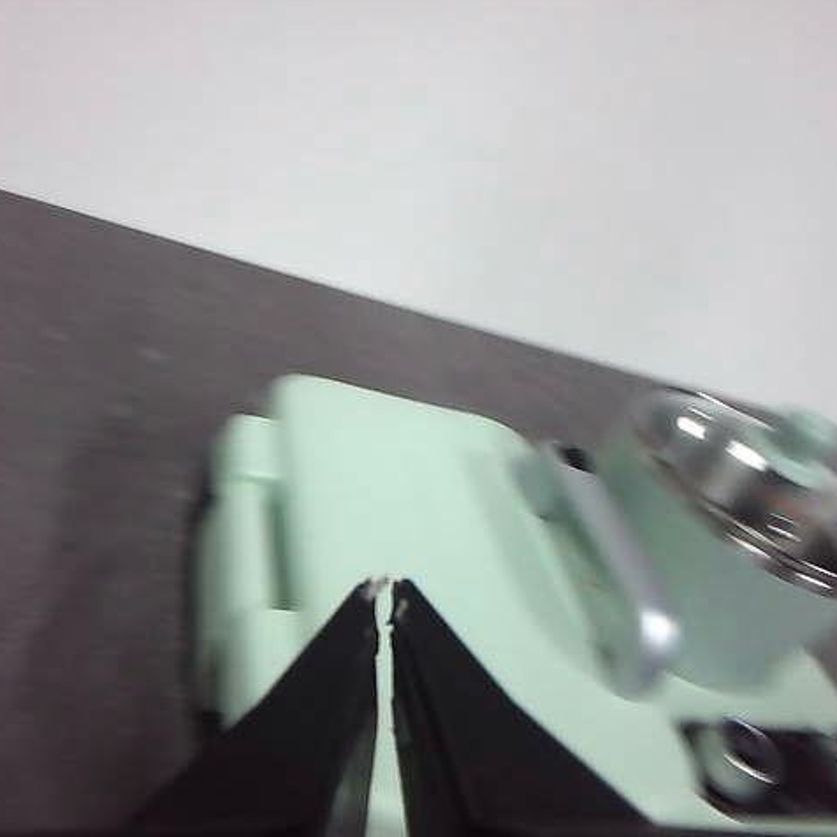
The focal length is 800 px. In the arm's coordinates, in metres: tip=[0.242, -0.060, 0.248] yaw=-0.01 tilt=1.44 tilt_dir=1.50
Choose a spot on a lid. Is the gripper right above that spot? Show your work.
Lid: pixel (751, 475)
Going straight down, the gripper lands: below the picture
Error right in the picture ≈ 0.232 m
Error up in the picture ≈ 0.261 m
Picture right, in the arm's axes = (cos(yaw), sin(yaw)) = (cos(-0.01), sin(-0.01)) = (1.000, -0.010)
Picture up, in the arm's axes = (-sin(yaw), cos(yaw)) = (0.010, 1.000)
Move = error right * picture right + error up * picture up = 0.232 * (1.000, -0.010) + 0.261 * (0.010, 1.000) = (0.235, 0.259) m
New position = tip + move = (0.242, -0.060) + (0.235, 0.259) = (0.477, 0.199) m
Distance to move = sqrt(0.235^2 + 0.259^2) = 0.350 m
Lined up (within 0.02 m)? 0.350 >= 0.02, so no
